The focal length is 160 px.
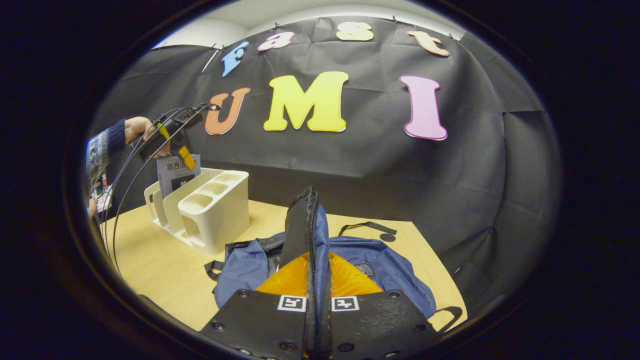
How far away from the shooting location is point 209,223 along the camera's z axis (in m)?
0.30

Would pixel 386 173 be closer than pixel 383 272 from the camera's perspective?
No

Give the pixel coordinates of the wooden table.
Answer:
(150, 260)

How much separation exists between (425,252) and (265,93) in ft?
3.20

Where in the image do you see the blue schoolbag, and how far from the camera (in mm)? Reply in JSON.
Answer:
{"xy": [250, 264], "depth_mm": 302}

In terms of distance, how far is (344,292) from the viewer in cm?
7.9

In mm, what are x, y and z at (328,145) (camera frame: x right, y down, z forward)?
(40, -217, 604)

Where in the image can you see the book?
(177, 172)

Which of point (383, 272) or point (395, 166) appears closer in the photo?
point (383, 272)

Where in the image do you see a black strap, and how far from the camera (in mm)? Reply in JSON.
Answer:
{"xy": [382, 228], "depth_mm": 569}

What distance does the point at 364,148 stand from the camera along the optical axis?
57.2 centimetres

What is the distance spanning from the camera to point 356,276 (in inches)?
3.85

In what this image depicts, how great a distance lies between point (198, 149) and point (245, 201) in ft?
2.35

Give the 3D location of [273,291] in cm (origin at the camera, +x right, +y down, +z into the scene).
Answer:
(-2.6, 6.4, 7.9)

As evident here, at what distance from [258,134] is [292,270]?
722mm

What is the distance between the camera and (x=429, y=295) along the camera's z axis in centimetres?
20.4

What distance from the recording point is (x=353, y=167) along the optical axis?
0.60m

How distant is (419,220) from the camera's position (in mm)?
591

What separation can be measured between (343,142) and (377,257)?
1.513ft

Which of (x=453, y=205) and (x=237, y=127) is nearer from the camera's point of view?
(x=453, y=205)

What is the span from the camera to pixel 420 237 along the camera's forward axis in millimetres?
493

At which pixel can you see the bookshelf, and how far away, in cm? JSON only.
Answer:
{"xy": [215, 210], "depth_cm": 31.9}
